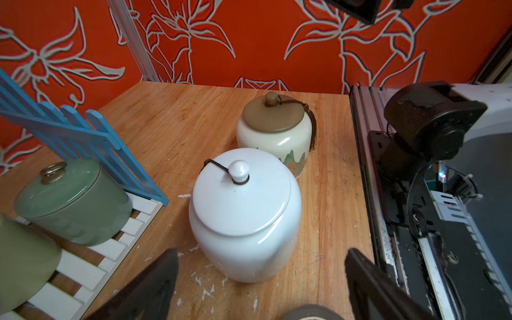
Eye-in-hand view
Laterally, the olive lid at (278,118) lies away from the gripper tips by 3 centimeters right.
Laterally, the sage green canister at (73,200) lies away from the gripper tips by 21 centimeters left.
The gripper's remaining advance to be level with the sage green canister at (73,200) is 9 centimeters.
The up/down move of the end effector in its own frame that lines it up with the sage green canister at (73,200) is 4 centimeters down.
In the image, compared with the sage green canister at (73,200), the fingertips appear lower.
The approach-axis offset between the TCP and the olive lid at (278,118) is 20 centimeters.
